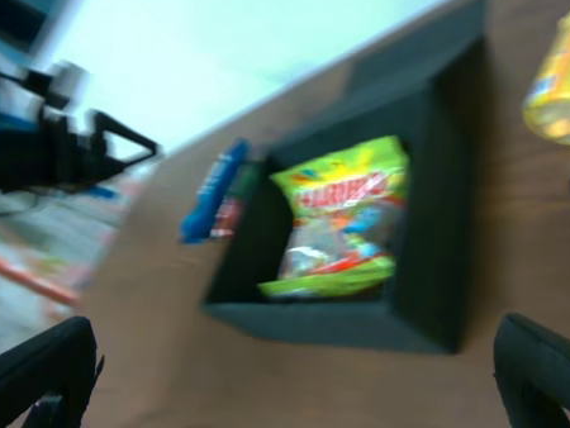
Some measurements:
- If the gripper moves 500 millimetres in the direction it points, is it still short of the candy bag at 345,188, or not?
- no
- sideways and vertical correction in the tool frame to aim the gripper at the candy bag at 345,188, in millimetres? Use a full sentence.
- It's 51 millimetres to the right and 81 millimetres down in the gripper's frame.
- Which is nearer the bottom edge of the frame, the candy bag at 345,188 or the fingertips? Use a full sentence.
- The fingertips are closer to the bottom edge than the candy bag at 345,188.
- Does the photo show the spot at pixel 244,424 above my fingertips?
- No.
